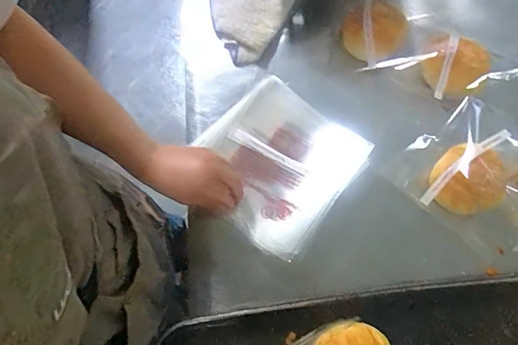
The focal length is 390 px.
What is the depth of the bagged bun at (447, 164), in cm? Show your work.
Opposite edges: (381, 161), (488, 244)
Real span ≈ 18.2 cm
Span in the image = sqrt((488 - 381)^2 + (244 - 161)^2) = 135 px
Distance from the camera = focal length * real span / span in the image = 390 * 18.2 / 135 = 52.6 cm
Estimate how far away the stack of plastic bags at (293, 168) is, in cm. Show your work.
Opposite edges: (346, 127), (255, 246)
Real span ≈ 20.0 cm
Span in the image = sqrt((346 - 255)^2 + (246 - 127)^2) = 150 px
Distance from the camera = focal length * real span / span in the image = 390 * 20.0 / 150 = 52.0 cm
